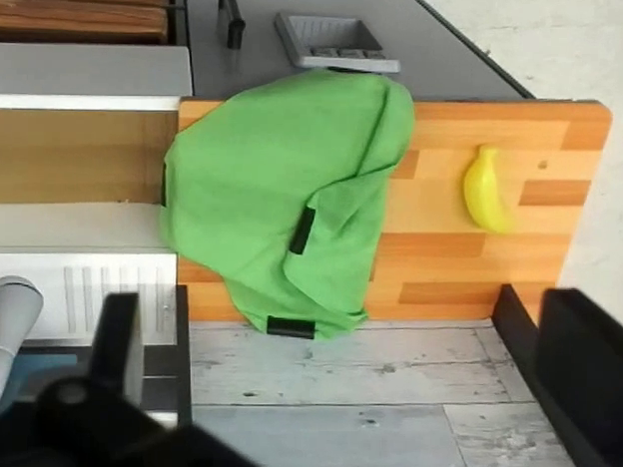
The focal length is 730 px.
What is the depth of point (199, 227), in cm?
72.1
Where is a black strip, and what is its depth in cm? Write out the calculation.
Pixel: (306, 214)
Edge pixels: (294, 254), (310, 207)
Apparent size = √((310 - 294)² + (254 - 207)²) = 50 px
Physical size ≈ 4.8 cm
Distance = focal length · physical size / apparent size = 730 · 4.8 / 50 = 70.1 cm
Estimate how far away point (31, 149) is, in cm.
76.9
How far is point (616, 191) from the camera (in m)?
1.323
